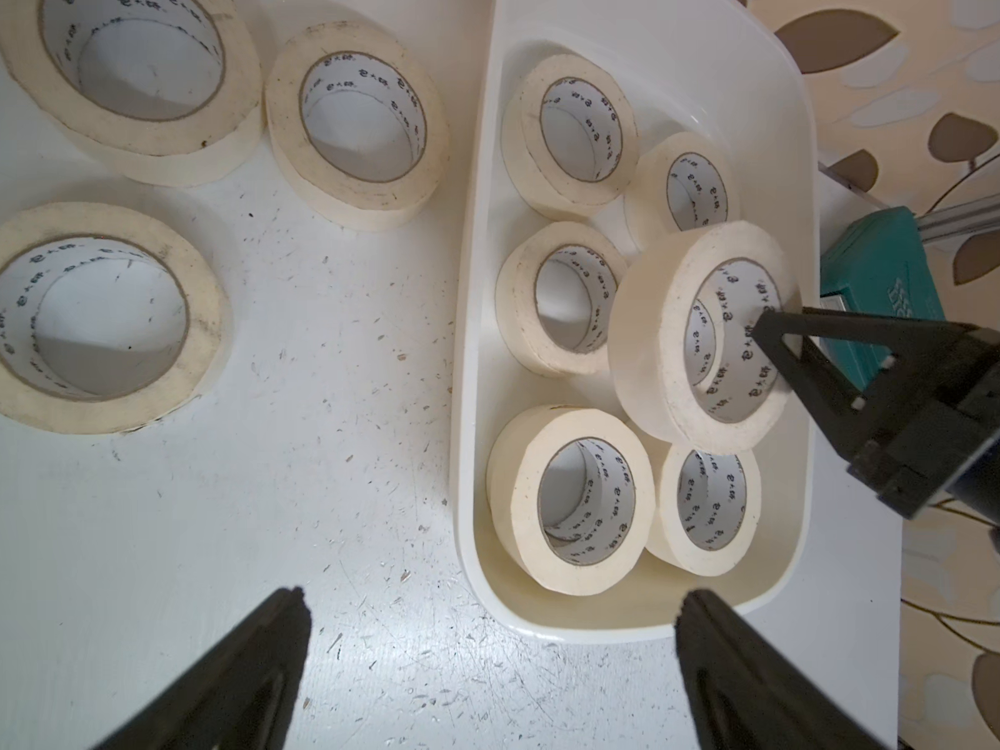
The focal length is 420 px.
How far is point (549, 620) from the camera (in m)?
0.256
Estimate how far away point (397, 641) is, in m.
0.301
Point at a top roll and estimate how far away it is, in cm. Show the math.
Location: (565, 84)
Opposite edges: (511, 179), (623, 95)
Size in the image = √((623 - 511)² + (179 - 95)²) = 140 px
Real size ≈ 12.1 cm
Distance = focal length × real size / size in the image = 420 × 12.1 / 140 = 36.3 cm
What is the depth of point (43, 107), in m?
0.209
